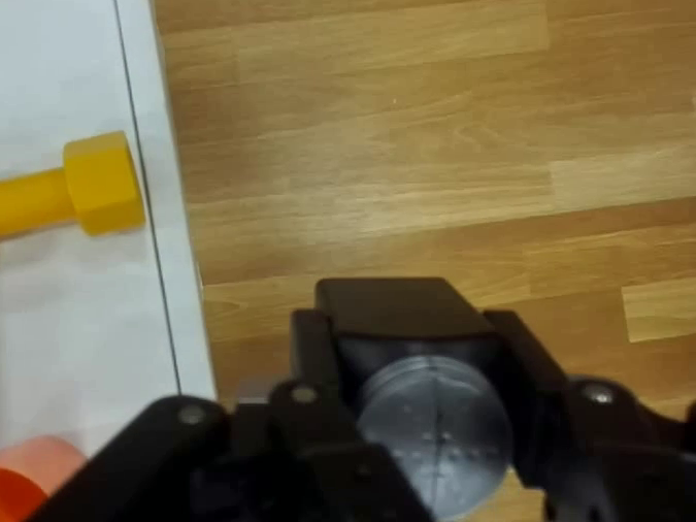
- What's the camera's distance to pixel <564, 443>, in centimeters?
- 12.9 centimeters
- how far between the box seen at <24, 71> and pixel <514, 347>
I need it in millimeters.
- 171 millimeters
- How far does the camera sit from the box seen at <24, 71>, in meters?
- 0.228 meters
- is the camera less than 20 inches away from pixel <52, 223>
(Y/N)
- Y
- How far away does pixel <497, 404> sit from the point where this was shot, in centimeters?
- 14.2 centimeters
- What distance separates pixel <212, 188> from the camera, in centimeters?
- 34.7 centimeters
